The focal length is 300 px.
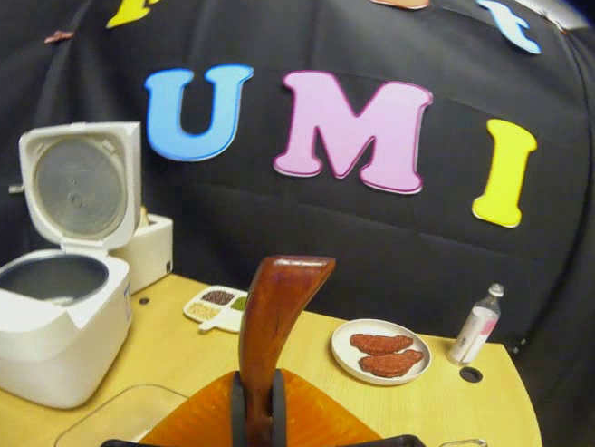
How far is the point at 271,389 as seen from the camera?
10.8 centimetres

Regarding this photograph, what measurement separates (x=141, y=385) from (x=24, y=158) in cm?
47.6

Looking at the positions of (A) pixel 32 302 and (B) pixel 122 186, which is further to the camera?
(B) pixel 122 186

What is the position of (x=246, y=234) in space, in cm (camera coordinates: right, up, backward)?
(-13.1, -3.2, -74.4)

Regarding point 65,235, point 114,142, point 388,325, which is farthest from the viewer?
point 388,325

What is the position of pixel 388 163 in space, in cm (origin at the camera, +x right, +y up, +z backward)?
(22.3, 16.4, -66.3)

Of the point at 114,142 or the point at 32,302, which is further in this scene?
the point at 114,142

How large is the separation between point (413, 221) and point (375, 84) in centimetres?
39.4

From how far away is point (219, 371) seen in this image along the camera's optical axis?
394mm

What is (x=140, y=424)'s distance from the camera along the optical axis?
0.242 metres

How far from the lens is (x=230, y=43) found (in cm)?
64.8

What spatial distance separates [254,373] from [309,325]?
1.651 ft

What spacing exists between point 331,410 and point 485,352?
2.087ft

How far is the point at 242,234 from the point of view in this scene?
2.448 feet

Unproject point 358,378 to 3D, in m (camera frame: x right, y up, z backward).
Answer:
(0.113, -0.292, -0.419)

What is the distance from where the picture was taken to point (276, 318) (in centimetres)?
10.4

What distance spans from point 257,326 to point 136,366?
1.333 feet

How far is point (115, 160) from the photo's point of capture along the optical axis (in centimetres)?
36.2

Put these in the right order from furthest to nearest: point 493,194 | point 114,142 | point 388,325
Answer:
1. point 493,194
2. point 388,325
3. point 114,142

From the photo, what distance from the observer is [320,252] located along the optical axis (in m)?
0.724

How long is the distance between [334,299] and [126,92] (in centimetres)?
90.9

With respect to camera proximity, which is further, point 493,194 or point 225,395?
point 493,194

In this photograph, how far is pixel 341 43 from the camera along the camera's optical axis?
2.025 ft
